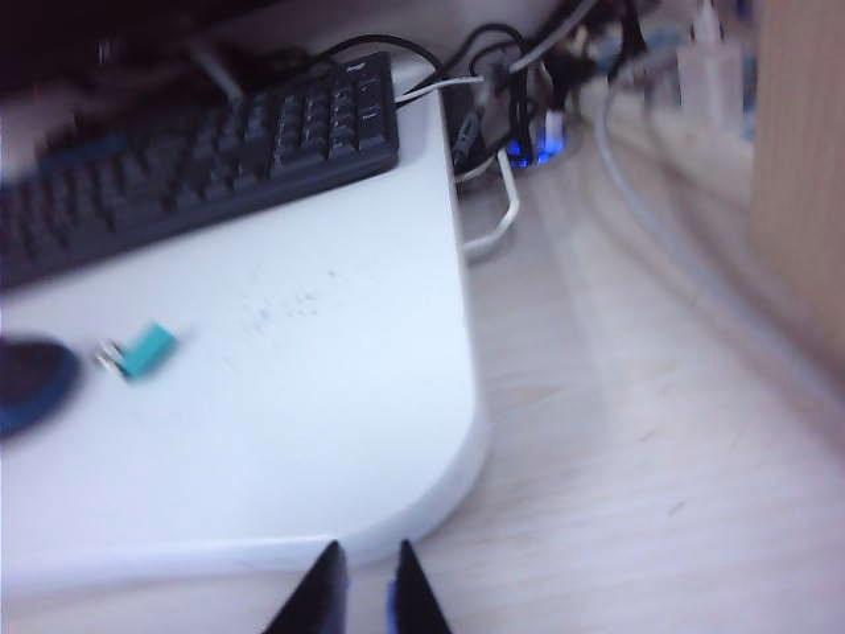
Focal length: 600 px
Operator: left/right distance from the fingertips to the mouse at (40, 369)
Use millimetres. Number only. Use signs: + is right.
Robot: -172
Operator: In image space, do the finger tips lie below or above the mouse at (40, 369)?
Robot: below
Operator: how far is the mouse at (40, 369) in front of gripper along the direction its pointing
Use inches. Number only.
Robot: 6.1
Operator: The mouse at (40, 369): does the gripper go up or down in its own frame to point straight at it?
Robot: down
